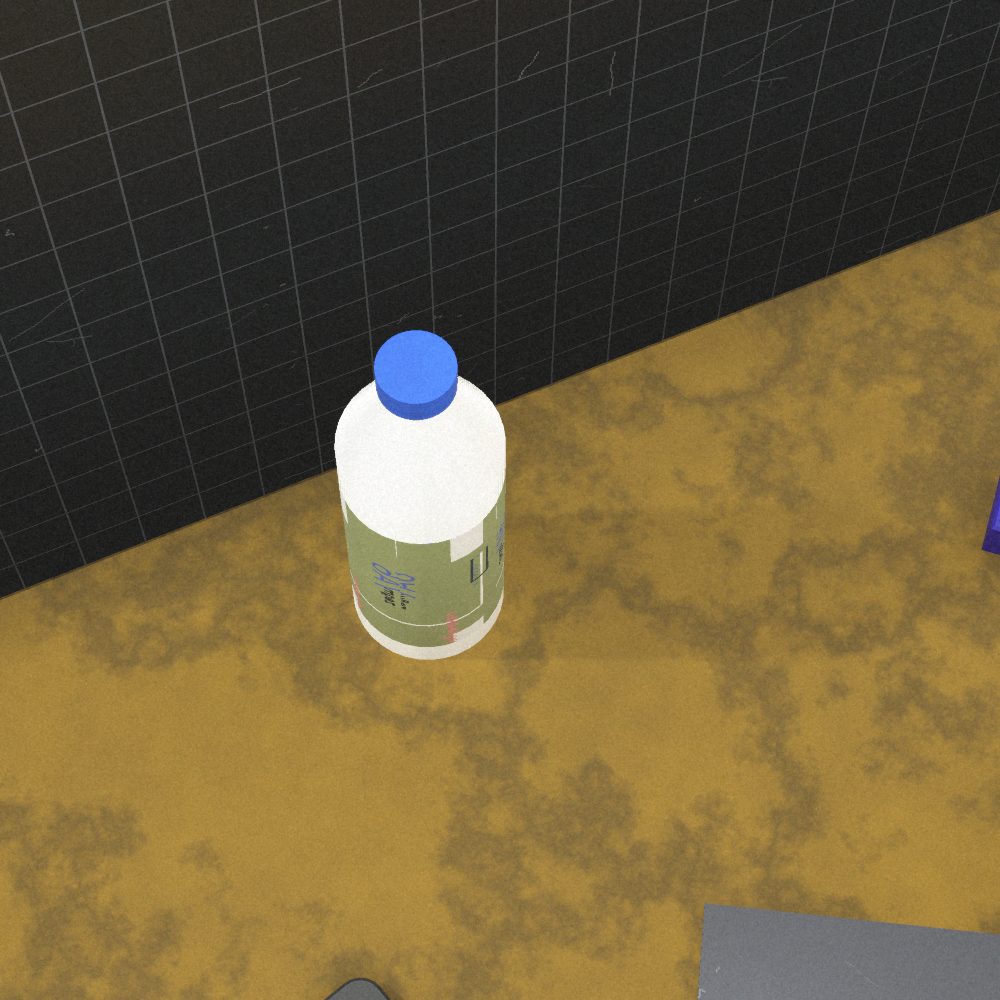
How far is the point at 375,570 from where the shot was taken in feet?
3.216

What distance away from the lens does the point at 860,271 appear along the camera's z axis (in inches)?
44.69

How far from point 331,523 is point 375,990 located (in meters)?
0.211

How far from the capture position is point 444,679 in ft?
3.442

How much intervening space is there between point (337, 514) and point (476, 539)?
5.50 inches

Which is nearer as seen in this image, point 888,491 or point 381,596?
point 381,596

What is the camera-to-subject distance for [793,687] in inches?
41.26

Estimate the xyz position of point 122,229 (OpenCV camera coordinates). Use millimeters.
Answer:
(-164, -118, 1066)

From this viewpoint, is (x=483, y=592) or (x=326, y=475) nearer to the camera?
(x=483, y=592)

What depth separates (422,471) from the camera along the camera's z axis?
0.908 m

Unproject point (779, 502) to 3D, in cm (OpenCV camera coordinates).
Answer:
(12.4, 0.1, 108.5)

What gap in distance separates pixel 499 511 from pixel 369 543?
0.053 meters

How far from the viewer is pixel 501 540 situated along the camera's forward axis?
99.5 centimetres

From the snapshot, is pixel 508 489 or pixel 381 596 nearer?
pixel 381 596

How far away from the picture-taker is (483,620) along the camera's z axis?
1040mm

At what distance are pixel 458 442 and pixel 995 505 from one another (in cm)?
28.1

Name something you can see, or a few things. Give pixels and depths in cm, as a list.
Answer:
- bottle [423, 501]: 91.7 cm

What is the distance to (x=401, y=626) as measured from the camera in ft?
3.354
